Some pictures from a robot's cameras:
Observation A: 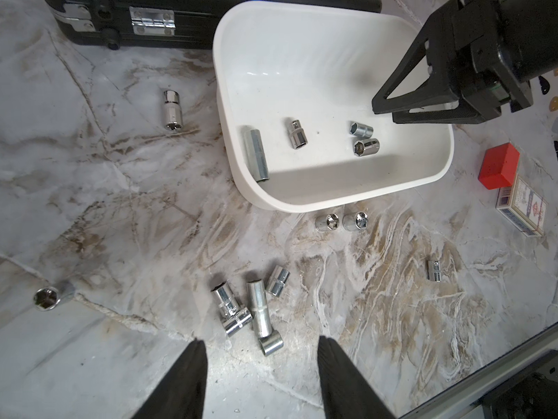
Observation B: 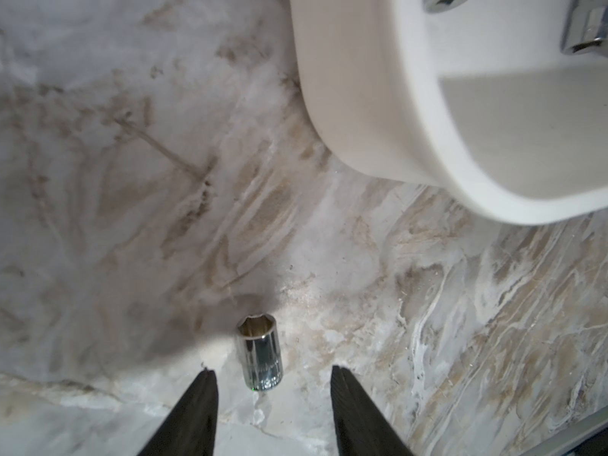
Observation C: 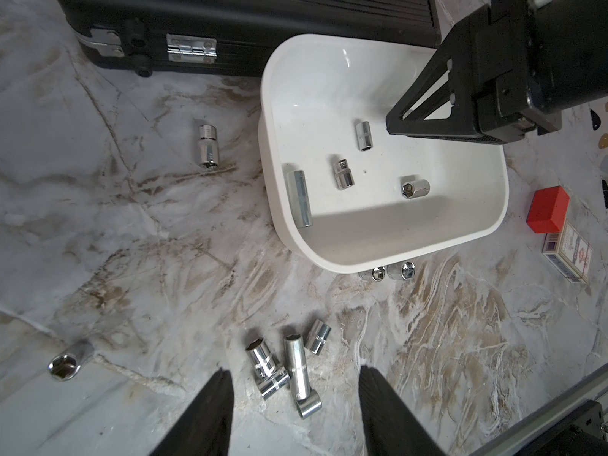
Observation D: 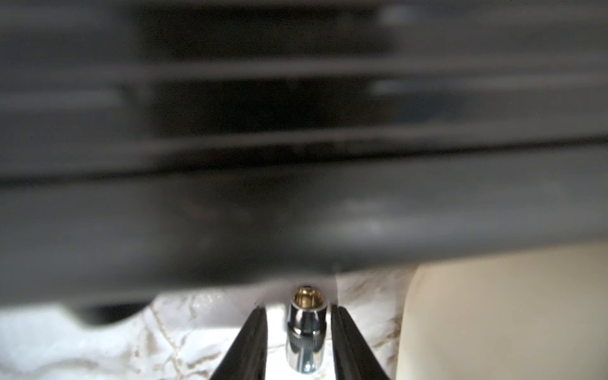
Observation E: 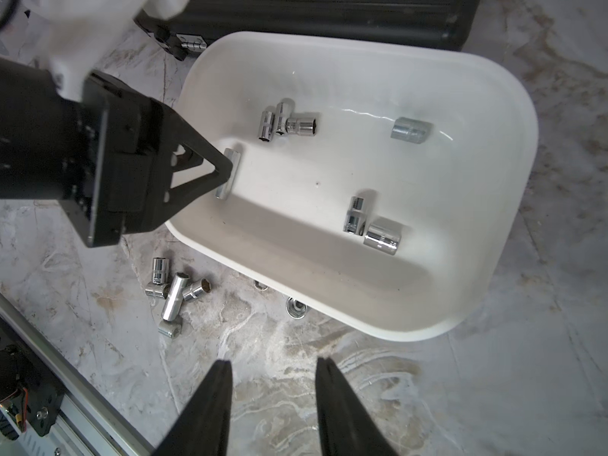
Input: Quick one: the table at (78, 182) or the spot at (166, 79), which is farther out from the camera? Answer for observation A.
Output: The spot at (166, 79)
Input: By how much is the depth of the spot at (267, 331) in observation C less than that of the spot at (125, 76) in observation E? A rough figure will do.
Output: 0.09 m
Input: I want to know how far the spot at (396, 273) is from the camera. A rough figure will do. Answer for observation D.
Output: 0.10 m
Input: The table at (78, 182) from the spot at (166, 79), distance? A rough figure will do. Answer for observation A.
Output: 0.12 m
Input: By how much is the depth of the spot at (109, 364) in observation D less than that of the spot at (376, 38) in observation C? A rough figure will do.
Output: 0.13 m
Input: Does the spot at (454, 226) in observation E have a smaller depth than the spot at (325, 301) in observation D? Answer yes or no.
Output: No
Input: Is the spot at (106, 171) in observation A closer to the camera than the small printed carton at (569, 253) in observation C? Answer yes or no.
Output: Yes
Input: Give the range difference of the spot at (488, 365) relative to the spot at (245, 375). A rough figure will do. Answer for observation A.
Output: 0.13 m
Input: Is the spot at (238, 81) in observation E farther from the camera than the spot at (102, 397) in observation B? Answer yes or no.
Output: Yes
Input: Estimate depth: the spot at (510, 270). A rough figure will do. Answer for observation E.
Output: 0.21 m
